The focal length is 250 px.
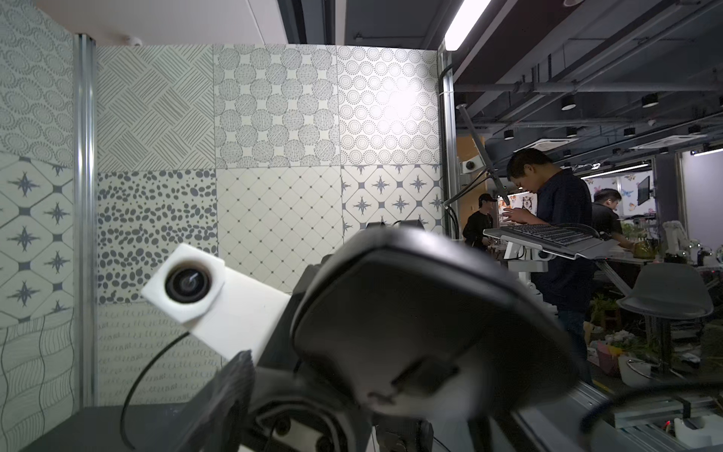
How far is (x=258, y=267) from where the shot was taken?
0.734 metres

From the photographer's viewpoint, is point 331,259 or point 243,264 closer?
point 331,259

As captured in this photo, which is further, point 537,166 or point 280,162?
point 537,166

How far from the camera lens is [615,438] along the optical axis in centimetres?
51.1

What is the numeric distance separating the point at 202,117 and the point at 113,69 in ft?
0.900

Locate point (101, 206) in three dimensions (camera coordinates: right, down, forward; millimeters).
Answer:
(-712, -36, 705)

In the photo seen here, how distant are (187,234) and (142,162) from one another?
8.99 inches

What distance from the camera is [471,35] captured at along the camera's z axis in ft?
2.110

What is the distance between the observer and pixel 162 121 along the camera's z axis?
0.722 metres

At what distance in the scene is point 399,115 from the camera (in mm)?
784

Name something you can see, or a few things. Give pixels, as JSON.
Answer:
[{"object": "mouse", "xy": [429, 312]}]

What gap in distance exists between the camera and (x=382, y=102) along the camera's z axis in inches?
30.66

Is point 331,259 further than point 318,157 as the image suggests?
No

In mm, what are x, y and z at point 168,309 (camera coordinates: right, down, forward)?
(-101, 45, 136)

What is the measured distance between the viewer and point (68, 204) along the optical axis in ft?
2.162

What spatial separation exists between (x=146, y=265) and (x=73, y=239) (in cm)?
17.9

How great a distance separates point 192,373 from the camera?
71.3 cm

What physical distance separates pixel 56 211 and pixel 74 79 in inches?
13.41
